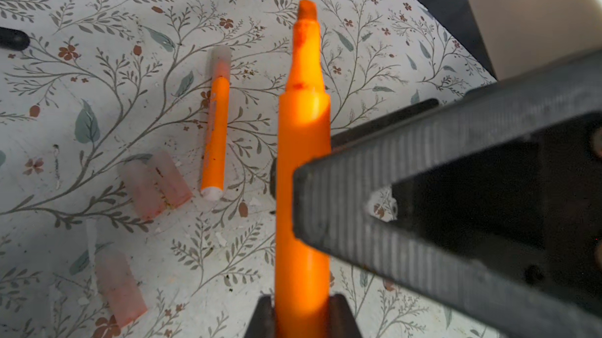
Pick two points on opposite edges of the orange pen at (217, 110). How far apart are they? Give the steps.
Actual size ≈ 13.2 cm
Edges: (211, 200), (222, 45)
Size in the image = √((222 - 211)² + (200 - 45)²) = 155 px
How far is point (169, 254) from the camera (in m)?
0.214
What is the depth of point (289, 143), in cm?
8.9
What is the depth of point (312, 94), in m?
0.090
